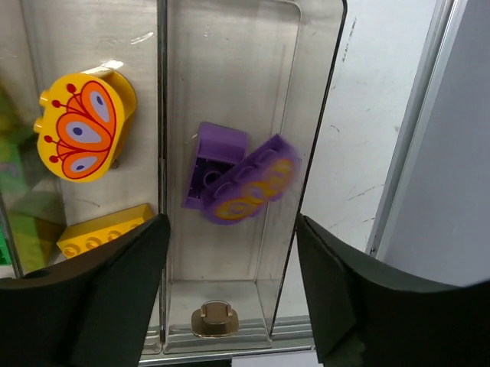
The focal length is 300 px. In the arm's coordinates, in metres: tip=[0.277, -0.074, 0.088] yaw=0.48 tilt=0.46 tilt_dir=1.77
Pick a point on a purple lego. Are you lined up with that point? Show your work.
Purple lego: pixel (257, 181)
Where the gripper would land: (225, 182)
Gap right in the image ≈ 0.021 m
Gap up in the image ≈ 0.001 m
Image right, in the arm's axes = (cos(yaw), sin(yaw)) = (cos(0.48), sin(0.48)) = (0.887, 0.462)
Image up, in the arm's axes = (-sin(yaw), cos(yaw)) = (-0.462, 0.887)
Move = gap right · image right + gap up · image up = 0.021 · (0.887, 0.462) + 0.001 · (-0.462, 0.887) = (0.018, 0.011) m
New position = tip + move = (0.277, -0.074) + (0.018, 0.011) = (0.295, -0.063) m
Distance to move = √(0.018² + 0.011²) = 0.021 m
Lined up (within 0.02 m)? 0.021 ≥ 0.02, so no
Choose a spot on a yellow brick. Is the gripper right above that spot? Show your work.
Yellow brick: pixel (80, 237)
Where the gripper would land: (225, 182)
Gap right in the image ≈ -0.100 m
Gap up in the image ≈ -0.041 m
Image right, in the arm's axes = (cos(yaw), sin(yaw)) = (cos(0.48), sin(0.48)) = (0.887, 0.462)
Image up, in the arm's axes = (-sin(yaw), cos(yaw)) = (-0.462, 0.887)
Move = gap right · image right + gap up · image up = -0.100 · (0.887, 0.462) + (-0.041) · (-0.462, 0.887) = (-0.070, -0.083) m
New position = tip + move = (0.277, -0.074) + (-0.070, -0.083) = (0.207, -0.157) m
Distance to move = √((-0.070)² + (-0.083)²) = 0.109 m
Lined up (within 0.02 m)? 0.109 ≥ 0.02, so no
